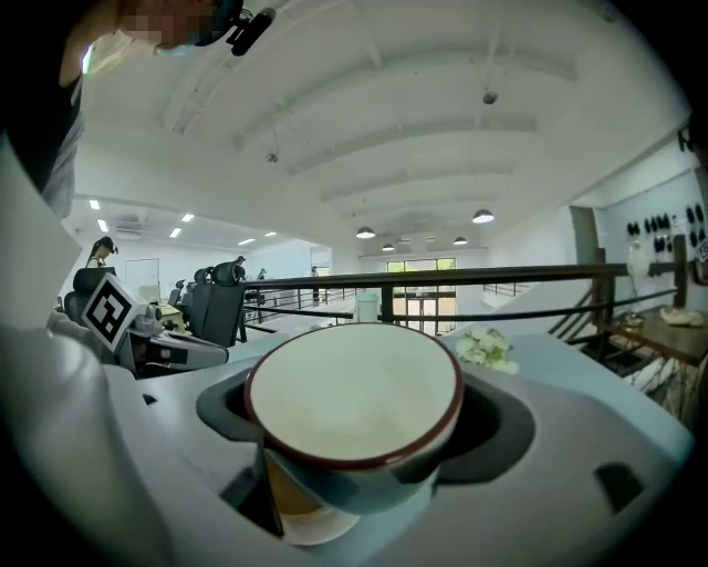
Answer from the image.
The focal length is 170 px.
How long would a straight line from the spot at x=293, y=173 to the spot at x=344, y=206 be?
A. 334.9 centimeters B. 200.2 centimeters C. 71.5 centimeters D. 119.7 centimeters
B.
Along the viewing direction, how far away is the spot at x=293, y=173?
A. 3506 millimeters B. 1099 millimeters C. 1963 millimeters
A.
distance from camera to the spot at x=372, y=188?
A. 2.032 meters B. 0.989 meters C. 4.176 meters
C.
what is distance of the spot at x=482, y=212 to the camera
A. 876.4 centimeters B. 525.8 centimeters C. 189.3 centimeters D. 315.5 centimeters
D.
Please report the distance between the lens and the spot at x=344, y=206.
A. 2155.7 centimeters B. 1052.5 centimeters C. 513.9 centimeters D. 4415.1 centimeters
C.
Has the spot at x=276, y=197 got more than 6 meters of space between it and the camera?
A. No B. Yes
A.
